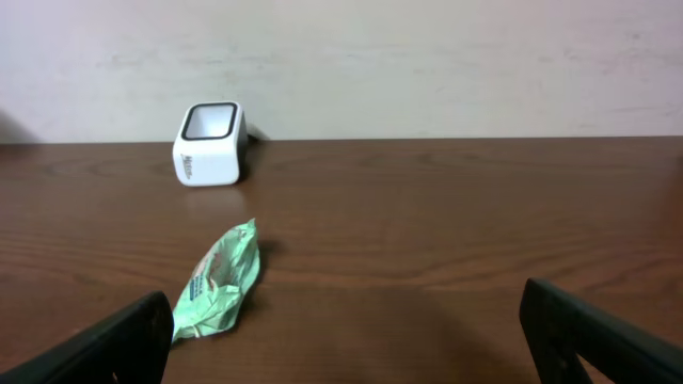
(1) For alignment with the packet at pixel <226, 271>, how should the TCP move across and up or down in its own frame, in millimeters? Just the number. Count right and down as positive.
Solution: -95, 111
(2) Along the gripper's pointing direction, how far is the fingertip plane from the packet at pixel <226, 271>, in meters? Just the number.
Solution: 0.163
